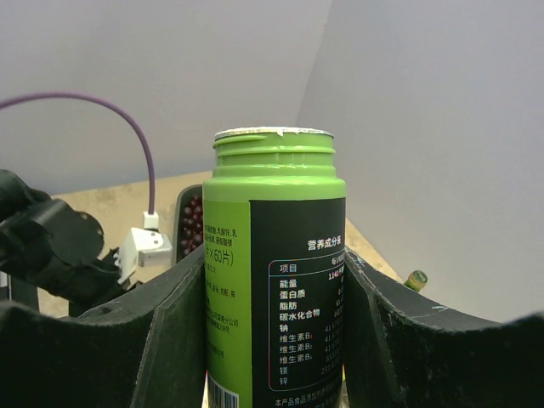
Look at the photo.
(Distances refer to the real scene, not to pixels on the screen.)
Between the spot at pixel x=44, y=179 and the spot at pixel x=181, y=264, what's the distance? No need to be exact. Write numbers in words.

eighty-one centimetres

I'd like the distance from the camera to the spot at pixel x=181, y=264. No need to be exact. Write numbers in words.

eleven centimetres

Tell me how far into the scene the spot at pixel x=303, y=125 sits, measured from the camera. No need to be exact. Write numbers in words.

one hundred centimetres

